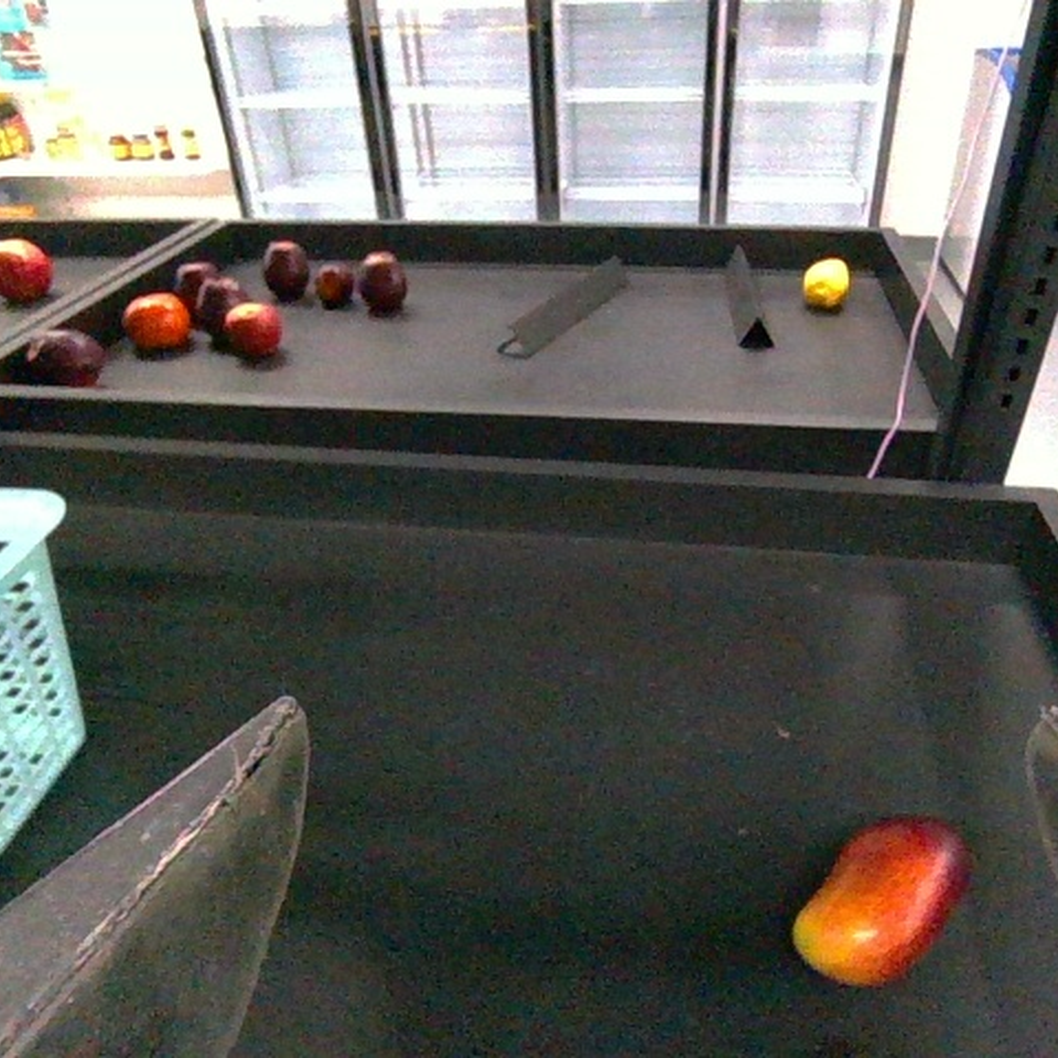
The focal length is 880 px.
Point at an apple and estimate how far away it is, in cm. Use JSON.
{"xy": [14, 265], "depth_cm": 138.9}
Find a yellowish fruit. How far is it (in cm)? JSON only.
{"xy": [827, 276], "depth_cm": 129.2}
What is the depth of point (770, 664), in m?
0.689
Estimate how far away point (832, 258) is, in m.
1.445
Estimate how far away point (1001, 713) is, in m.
0.645
